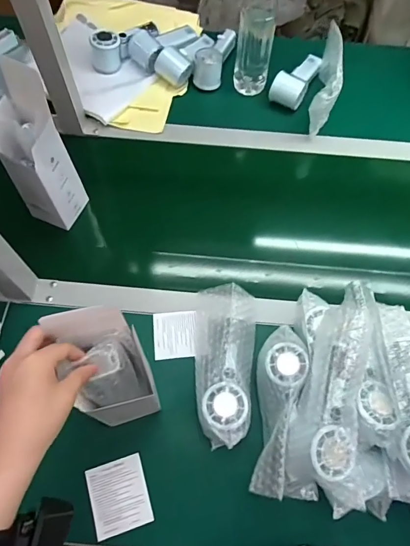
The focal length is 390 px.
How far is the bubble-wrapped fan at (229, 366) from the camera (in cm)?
52.4
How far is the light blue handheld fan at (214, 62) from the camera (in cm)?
80.9
